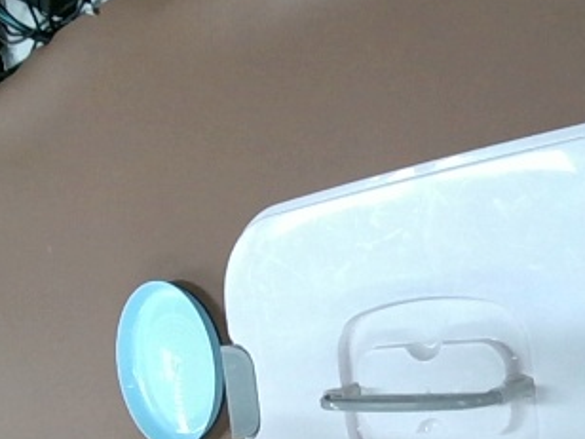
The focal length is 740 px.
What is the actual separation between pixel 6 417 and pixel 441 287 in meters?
0.936

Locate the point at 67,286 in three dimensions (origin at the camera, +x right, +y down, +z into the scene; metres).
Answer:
(-0.292, 0.088, 0.968)

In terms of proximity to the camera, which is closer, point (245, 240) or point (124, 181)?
point (245, 240)

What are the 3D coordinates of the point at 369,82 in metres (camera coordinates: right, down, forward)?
(0.063, -0.109, 0.610)

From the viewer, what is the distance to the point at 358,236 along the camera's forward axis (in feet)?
1.373

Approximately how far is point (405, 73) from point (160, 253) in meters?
0.364

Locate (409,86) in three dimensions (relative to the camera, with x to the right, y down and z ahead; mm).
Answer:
(91, -102, 582)

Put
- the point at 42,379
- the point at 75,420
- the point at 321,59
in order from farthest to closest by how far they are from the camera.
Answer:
the point at 42,379, the point at 75,420, the point at 321,59

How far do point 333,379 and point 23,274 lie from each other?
2.438 feet

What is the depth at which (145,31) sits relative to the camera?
0.833m

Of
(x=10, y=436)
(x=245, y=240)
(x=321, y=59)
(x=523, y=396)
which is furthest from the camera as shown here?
(x=10, y=436)

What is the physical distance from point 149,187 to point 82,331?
0.237 m

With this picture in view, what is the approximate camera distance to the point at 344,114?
2.061 ft

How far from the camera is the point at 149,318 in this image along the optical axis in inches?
31.87

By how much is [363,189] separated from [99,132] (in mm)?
562

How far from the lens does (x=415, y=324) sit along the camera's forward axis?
39.5 centimetres

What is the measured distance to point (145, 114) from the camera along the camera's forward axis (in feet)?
2.744

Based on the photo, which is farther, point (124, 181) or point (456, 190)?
point (124, 181)

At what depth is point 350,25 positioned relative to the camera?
24.60 inches

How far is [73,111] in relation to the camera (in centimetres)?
94.7

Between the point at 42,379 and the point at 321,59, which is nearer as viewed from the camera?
the point at 321,59

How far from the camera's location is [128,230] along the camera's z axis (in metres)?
0.863

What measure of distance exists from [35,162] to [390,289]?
0.744 metres
